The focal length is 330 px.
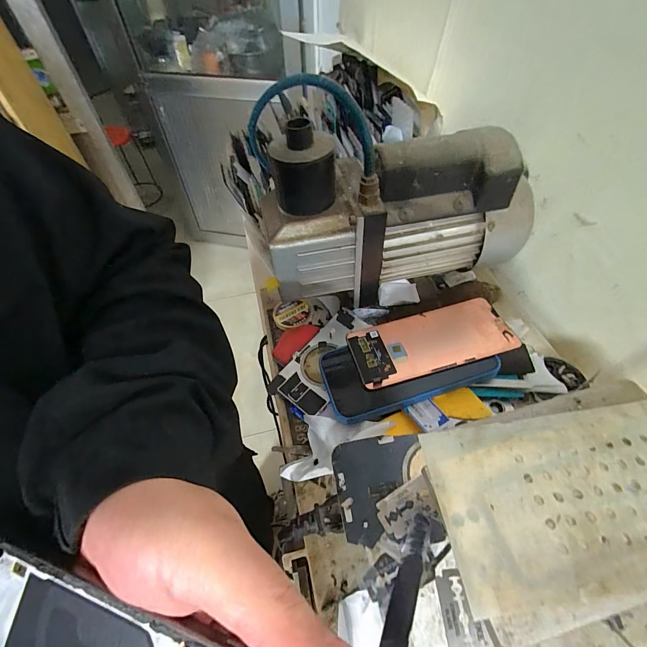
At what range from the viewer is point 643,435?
182 mm

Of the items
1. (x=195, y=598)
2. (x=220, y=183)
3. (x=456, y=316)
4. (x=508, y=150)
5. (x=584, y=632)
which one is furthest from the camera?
(x=220, y=183)

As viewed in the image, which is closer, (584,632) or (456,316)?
(584,632)

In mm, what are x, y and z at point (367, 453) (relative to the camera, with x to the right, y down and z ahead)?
(31, 91, 234)

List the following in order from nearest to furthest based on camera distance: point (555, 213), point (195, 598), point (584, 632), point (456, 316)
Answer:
point (195, 598), point (584, 632), point (456, 316), point (555, 213)

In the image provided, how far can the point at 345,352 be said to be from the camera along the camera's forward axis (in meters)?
0.345

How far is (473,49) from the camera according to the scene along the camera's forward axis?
52.0cm

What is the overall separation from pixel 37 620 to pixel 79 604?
0.064 ft

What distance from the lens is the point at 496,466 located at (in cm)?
17.6

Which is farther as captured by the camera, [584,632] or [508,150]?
[508,150]

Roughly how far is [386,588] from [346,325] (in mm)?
250

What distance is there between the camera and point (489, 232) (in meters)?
0.339

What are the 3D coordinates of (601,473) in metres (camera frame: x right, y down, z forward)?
(0.144, 0.077, 0.172)

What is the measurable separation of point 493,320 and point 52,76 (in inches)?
56.85

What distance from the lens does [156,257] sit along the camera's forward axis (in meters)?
0.266

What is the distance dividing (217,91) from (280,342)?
1472 millimetres

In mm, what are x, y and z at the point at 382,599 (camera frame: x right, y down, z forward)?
(33, 152, 184)

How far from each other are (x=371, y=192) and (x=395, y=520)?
9.78 inches

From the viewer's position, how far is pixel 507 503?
165 mm

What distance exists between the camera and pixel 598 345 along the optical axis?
1.239ft

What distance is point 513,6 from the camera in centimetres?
46.5

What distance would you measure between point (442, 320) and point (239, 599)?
31.3cm

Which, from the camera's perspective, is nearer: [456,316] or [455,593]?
[455,593]
